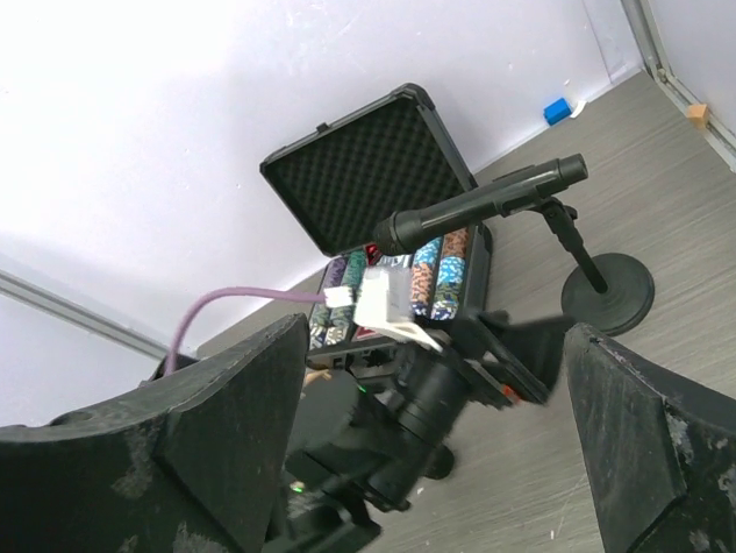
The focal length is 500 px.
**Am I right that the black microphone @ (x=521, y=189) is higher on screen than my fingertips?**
yes

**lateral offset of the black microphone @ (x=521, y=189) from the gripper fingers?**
76 millimetres to the right

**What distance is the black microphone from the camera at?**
475 millimetres

